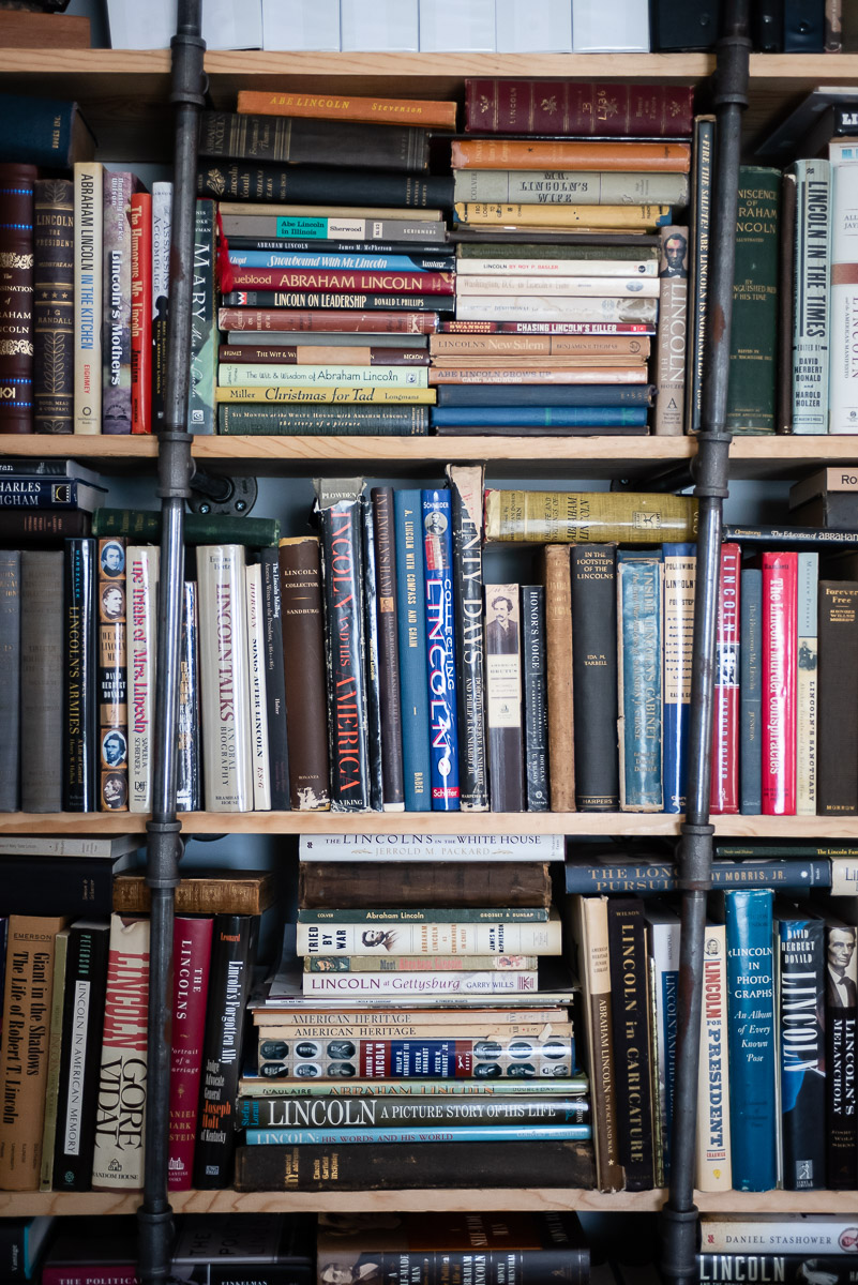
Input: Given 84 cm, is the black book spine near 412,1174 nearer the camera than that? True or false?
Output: False.
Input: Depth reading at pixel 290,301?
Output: Roughly 112.7 cm.
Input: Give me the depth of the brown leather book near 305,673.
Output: Roughly 113.3 cm.
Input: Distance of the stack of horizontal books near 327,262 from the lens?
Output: Roughly 112.3 cm.
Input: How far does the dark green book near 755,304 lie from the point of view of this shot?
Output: Roughly 113.0 cm.
